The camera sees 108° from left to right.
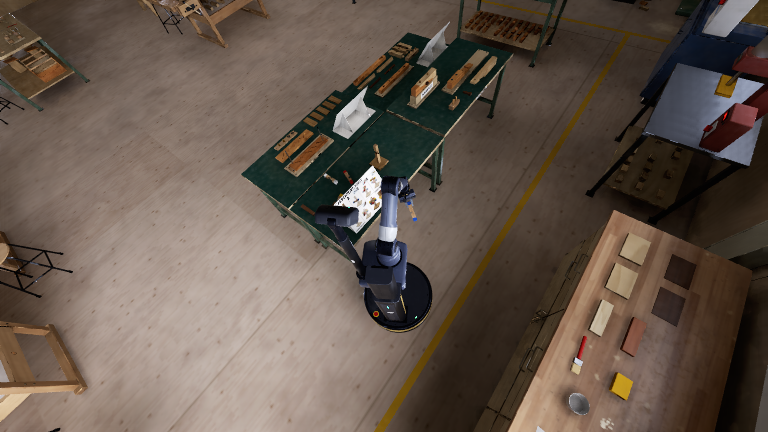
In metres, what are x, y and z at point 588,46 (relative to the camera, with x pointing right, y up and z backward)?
(2.876, 2.384, -3.977)

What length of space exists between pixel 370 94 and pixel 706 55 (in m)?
3.284

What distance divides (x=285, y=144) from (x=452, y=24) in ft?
12.341

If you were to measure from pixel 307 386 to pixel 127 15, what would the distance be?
28.588ft

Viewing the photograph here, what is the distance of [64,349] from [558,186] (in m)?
5.193

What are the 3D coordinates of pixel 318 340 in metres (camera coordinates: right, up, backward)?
(-0.586, -1.113, -2.528)

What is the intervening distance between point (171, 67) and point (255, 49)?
1.544m

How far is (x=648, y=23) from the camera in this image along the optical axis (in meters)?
4.059

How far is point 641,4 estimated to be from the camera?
4282 mm

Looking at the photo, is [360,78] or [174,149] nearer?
[360,78]

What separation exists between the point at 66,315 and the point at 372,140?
3.654m

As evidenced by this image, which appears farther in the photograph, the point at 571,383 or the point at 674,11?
the point at 674,11

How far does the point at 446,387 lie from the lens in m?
2.244

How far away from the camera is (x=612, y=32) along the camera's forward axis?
4.059 m

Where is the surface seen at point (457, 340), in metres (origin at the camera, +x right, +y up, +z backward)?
(0.623, -1.055, -2.395)

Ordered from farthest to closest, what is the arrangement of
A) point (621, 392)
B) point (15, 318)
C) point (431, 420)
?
point (15, 318) > point (431, 420) > point (621, 392)

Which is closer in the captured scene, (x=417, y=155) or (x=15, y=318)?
(x=417, y=155)

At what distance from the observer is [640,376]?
1426 mm

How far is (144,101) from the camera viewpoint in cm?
462.7

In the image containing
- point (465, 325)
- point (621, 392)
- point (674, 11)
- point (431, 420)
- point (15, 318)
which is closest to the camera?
point (621, 392)

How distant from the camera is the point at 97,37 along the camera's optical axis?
595.1cm

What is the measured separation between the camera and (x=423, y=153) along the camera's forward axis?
2410mm

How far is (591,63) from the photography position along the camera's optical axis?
12.486 feet
